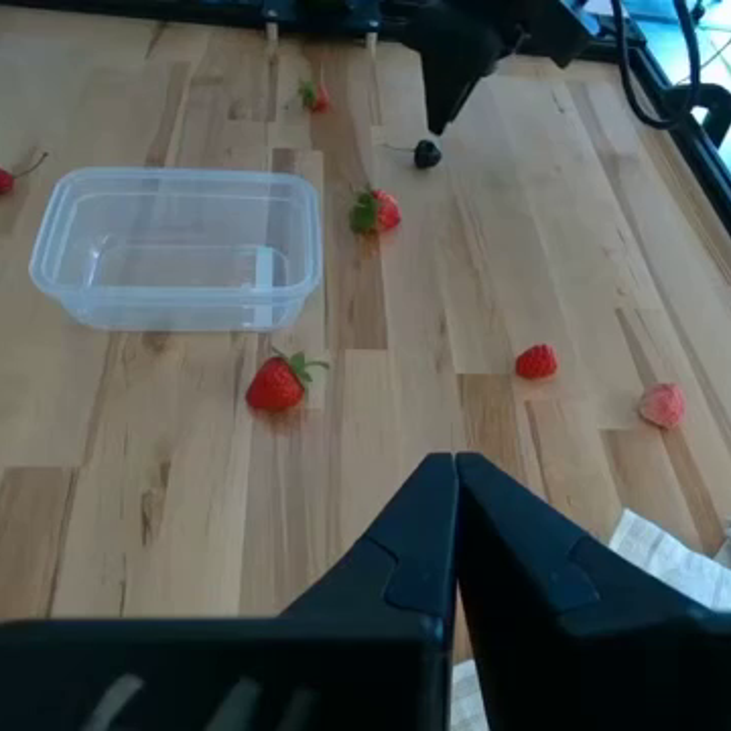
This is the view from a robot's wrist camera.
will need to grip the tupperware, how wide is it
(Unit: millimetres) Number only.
180
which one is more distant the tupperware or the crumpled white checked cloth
tupperware
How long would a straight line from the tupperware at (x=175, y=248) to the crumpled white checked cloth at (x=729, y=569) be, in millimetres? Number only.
423
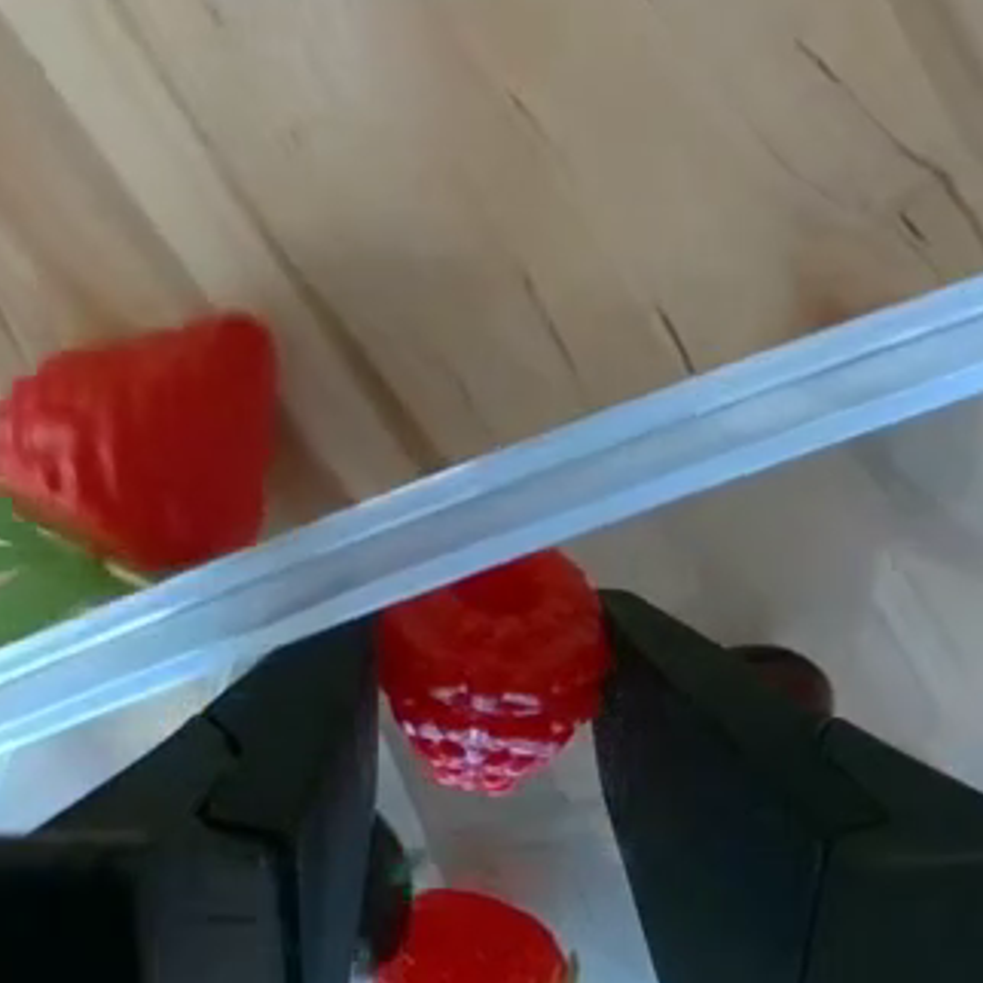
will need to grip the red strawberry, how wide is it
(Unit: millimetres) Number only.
22
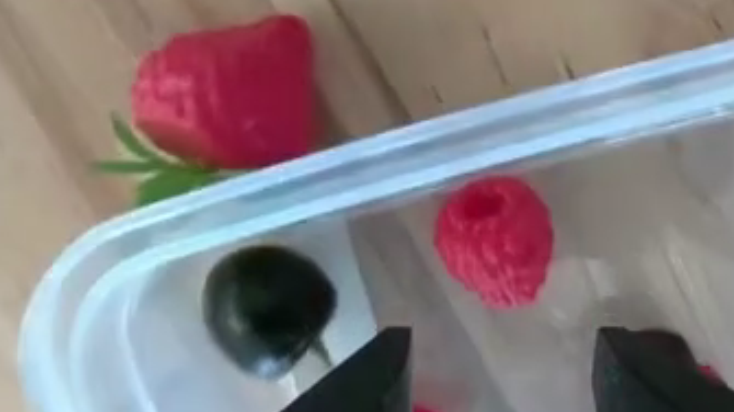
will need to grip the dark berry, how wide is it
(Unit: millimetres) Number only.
24
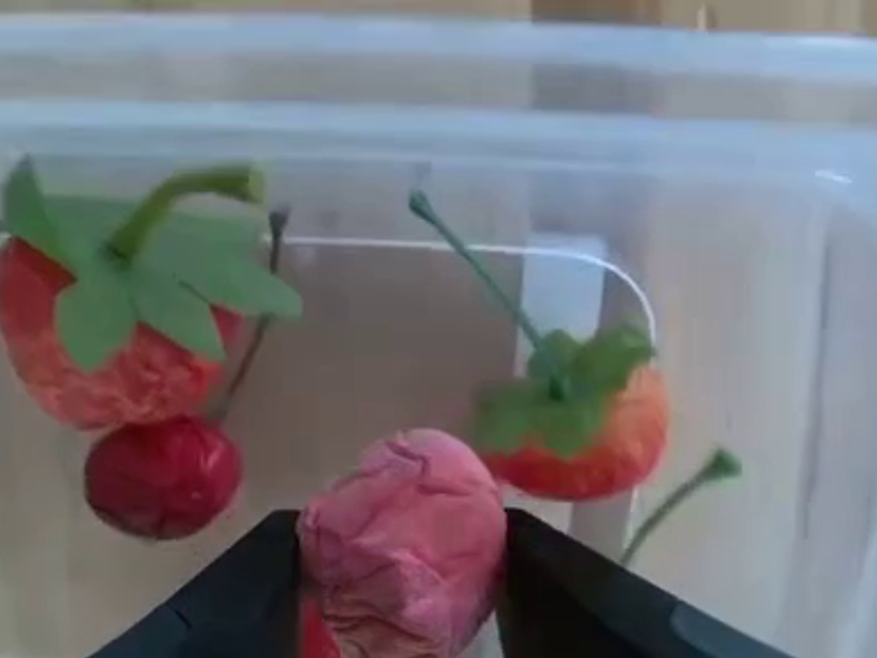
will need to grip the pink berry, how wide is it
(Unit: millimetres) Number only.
28
